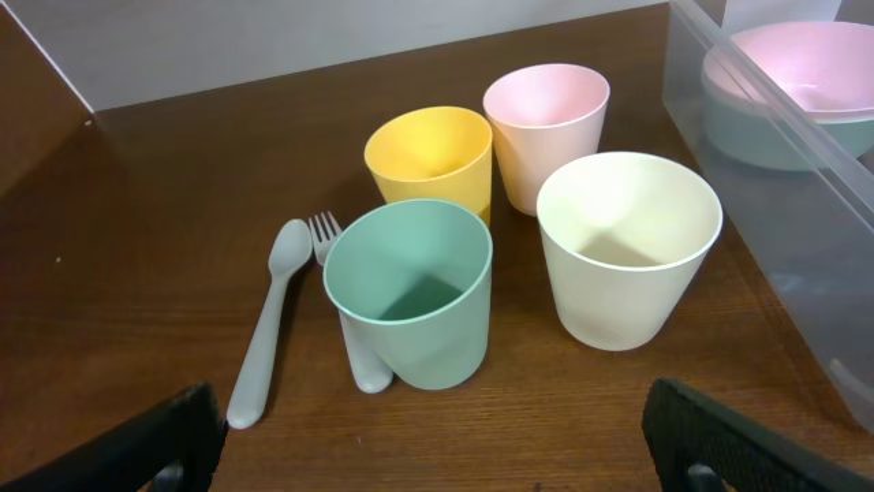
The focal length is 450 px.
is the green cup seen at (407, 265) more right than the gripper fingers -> no
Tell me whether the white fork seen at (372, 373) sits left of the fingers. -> yes
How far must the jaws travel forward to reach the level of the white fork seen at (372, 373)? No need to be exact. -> 12 centimeters
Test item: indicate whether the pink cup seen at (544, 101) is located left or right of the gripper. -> right
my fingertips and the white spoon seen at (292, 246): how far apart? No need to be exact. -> 26 centimeters
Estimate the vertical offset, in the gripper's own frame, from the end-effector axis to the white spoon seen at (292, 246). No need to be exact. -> down 7 centimeters
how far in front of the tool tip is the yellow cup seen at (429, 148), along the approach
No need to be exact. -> 23 centimeters
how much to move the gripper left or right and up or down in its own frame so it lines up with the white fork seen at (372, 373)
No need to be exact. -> left 4 centimeters; down 10 centimeters
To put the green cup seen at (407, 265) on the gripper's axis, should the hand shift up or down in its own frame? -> down
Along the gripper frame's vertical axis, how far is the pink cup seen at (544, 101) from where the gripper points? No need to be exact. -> up 3 centimeters
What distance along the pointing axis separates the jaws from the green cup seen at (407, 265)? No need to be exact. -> 15 centimeters
